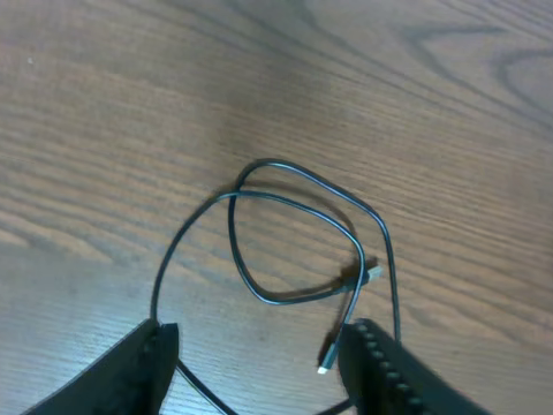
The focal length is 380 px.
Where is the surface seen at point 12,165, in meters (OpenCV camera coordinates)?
(-0.194, -0.031, 0.264)

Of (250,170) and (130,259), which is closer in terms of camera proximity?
(130,259)

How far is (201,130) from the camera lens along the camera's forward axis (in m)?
0.295

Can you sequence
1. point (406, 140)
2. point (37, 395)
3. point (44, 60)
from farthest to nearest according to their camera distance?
1. point (406, 140)
2. point (44, 60)
3. point (37, 395)

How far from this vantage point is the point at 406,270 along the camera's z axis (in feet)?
1.047

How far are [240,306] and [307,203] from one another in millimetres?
97

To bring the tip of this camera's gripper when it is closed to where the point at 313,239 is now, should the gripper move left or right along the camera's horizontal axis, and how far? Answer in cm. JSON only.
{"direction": "right", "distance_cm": 3.5}

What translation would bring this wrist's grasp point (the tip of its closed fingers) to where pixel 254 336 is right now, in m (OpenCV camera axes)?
(-0.012, 0.065, 0.193)

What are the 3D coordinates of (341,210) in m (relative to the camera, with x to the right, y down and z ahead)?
(0.054, 0.002, 0.313)

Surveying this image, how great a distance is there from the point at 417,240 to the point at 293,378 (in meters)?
0.154

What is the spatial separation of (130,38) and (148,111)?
0.200 feet

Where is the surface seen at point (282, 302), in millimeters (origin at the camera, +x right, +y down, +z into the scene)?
(5, 74, 294)

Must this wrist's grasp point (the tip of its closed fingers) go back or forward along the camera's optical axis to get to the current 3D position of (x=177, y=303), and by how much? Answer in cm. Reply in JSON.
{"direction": "forward", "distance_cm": 18.4}

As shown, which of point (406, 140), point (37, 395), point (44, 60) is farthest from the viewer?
point (406, 140)

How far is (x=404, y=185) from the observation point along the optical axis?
0.327 m

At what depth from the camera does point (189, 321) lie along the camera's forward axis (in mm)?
279

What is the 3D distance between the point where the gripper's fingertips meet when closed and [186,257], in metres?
0.199

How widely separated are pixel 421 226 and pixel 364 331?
0.259 metres

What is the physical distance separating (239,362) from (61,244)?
0.158m

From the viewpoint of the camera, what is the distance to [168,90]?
0.293 m

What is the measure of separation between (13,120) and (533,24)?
18.60 inches

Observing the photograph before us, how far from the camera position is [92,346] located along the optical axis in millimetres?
263

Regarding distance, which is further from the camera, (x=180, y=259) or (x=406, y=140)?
(x=406, y=140)

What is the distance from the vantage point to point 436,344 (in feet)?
1.044

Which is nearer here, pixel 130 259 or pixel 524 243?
pixel 130 259

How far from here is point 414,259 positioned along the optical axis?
0.322 metres

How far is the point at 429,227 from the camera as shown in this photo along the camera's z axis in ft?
1.075
